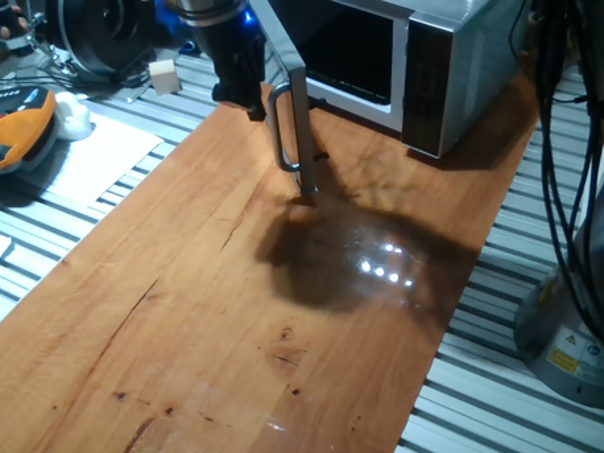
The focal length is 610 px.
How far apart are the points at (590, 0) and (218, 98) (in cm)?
43.7
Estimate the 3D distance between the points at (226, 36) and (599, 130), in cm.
42.1
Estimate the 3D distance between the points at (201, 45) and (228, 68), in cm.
4.1
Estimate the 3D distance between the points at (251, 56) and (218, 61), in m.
0.055
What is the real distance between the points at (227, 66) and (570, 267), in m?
0.471
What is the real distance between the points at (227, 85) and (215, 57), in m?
0.037
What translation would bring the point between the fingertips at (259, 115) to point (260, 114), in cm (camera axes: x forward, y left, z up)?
-1.9, -0.4, -0.2
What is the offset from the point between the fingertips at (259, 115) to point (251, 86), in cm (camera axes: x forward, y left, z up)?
-6.6, 0.2, 2.4
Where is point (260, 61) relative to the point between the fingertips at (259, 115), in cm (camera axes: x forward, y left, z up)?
-3.8, -0.6, 6.5
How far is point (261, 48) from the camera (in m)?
0.804
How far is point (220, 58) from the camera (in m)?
0.726
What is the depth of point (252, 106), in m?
0.813
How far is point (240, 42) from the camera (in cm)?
71.6
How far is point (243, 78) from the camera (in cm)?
76.9
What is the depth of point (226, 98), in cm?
74.3
